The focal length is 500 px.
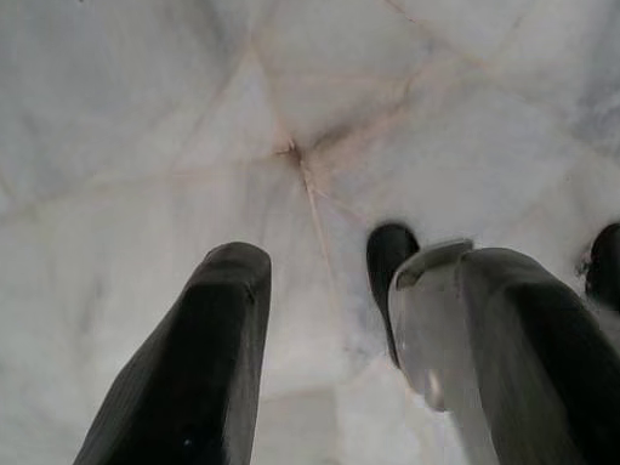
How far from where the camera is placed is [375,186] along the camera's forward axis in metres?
0.63

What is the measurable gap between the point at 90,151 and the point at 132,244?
0.13 meters

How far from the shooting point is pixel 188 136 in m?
0.64

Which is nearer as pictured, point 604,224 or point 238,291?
point 238,291

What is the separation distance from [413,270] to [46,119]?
0.53 metres

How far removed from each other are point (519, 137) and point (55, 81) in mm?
596

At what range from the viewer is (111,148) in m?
0.65

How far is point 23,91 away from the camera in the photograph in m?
0.65

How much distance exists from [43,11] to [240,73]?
26.1 centimetres

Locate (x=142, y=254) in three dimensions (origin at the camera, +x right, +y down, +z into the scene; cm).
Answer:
(-22.0, 2.8, 66.0)

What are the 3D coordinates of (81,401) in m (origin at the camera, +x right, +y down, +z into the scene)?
(-0.313, 0.232, 0.693)

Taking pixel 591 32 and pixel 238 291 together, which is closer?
pixel 238 291

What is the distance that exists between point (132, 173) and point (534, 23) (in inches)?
21.20

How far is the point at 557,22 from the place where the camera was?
0.59m

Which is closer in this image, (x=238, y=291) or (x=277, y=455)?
(x=238, y=291)

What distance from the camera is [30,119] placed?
65.6 centimetres

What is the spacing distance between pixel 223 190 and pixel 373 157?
7.77 inches

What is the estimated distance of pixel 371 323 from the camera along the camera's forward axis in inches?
25.41

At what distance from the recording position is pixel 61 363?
68.9 centimetres

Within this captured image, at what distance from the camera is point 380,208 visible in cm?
63.5

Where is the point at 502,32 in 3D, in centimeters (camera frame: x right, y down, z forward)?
(23.7, -24.6, 59.5)
